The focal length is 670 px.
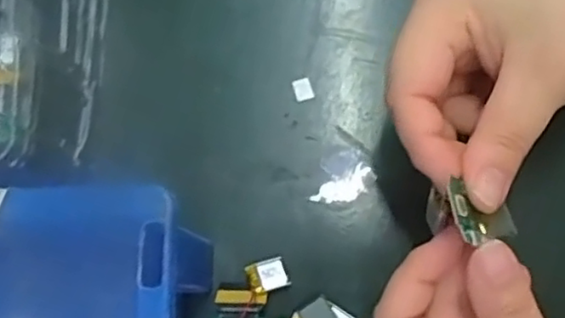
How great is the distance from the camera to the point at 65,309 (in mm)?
294

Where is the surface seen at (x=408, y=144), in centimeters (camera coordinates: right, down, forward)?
(4.5, -0.5, 23.2)

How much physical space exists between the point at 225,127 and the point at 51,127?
74 mm

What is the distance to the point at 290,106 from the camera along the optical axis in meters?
0.318

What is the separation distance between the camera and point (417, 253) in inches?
9.16

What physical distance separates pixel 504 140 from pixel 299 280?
11.7 centimetres

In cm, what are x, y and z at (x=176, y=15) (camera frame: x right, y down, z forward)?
(-4.9, -6.9, 33.4)

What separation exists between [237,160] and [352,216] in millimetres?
59

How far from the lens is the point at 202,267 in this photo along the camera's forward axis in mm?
294

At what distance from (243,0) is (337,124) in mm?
78

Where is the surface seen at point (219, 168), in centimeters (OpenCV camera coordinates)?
(-2.7, 0.5, 31.3)

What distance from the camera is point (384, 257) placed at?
0.981 ft

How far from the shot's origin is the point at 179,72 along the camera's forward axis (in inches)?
12.79

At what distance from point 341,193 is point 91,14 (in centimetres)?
13.7

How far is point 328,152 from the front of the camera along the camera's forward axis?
1.023 ft

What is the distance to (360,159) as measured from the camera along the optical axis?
311mm

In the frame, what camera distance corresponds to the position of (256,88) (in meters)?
0.321

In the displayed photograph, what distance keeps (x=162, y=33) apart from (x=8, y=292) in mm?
133
